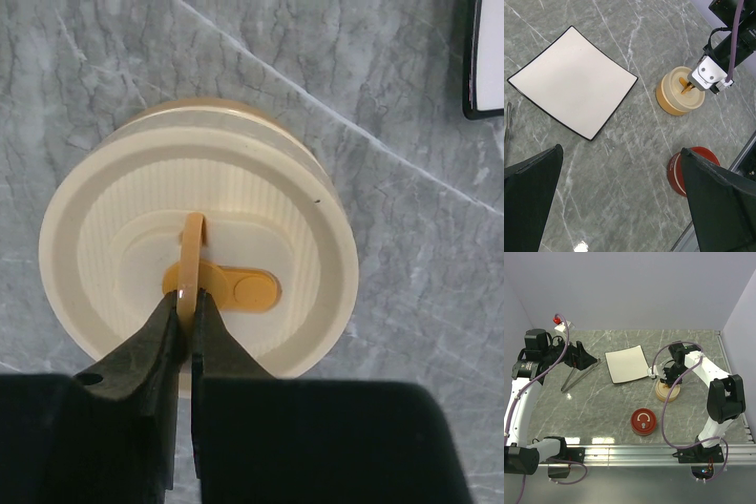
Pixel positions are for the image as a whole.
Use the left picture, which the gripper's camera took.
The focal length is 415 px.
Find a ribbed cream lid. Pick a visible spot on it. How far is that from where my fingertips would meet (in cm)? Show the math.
Where the fingertips would meet: pixel (188, 300), depth ~ 14.9 cm
Ribbed cream lid: pixel (100, 241), depth ~ 14.7 cm
Forward = object depth - fingertip depth = 14.7 - 14.9 = -0.2 cm
Right of the fingertips ~ -3.1 cm
Down from the fingertips ~ -2.1 cm
Total distance = sqrt(forward**2 + right**2 + down**2) = sqrt((-0.2)**2 + (-3.1)**2 + (-2.1)**2) = 3.7 cm
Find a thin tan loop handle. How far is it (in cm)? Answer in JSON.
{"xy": [193, 247], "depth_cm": 13.1}
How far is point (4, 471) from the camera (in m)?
0.029
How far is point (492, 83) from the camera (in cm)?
15.8
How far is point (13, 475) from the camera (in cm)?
2.9
